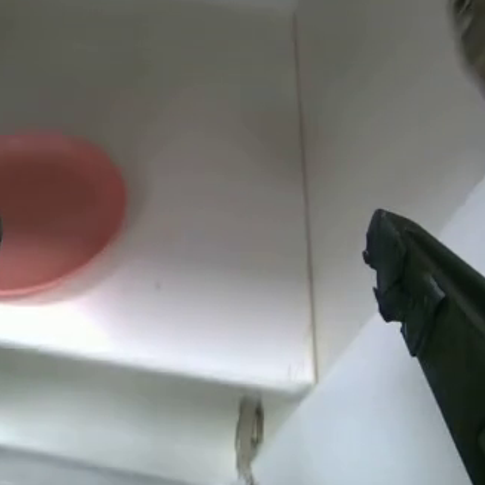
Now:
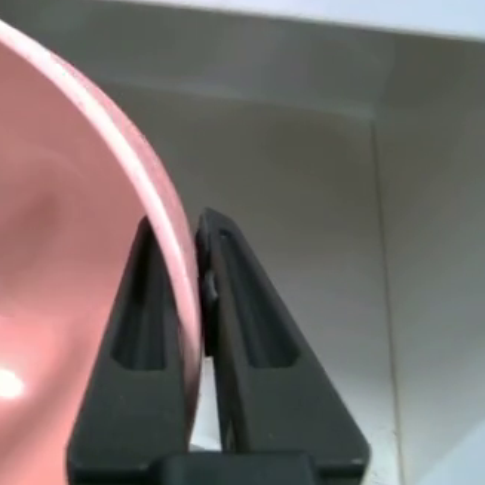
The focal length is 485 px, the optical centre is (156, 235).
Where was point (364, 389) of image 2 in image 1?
[281, 291]
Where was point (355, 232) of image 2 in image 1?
[272, 131]
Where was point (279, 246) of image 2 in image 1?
[193, 153]
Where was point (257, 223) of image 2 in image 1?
[169, 129]
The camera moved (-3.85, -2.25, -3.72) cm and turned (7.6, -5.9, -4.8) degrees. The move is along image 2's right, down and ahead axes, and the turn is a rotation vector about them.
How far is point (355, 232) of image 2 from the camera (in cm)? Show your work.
In image 1: (272, 131)
Lens distortion: small
Without the rotation = (272, 131) rotated by (-7.6, 5.9, 4.8) degrees = (329, 207)
Parallax in x = 329 - 355 = -26 px
Pixels from centre = 329 - 156 = 173 px
Depth = (focal length * move right - pixels from centre * move ahead) / parallax = (485 * (-3.85) - 173 * (-3.72)) / (-26) = (-1867.25 - (-643.56)) / (-26) = -1223.69 / (-26) = 47.1 cm
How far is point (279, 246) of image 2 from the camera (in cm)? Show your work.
In image 1: (193, 153)
Lens distortion: small
Without the rotation = (193, 153) rotated by (-7.6, 5.9, 4.8) degrees = (247, 223)
Parallax in x = 247 - 279 = -32 px
Pixels from centre = 247 - 156 = 91 px
Depth = (focal length * move right - pixels from centre * move ahead) / parallax = (485 * (-3.85) - 91 * (-3.72)) / (-32) = (-1867.25 - (-338.52)) / (-32) = -1528.73 / (-32) = 47.8 cm
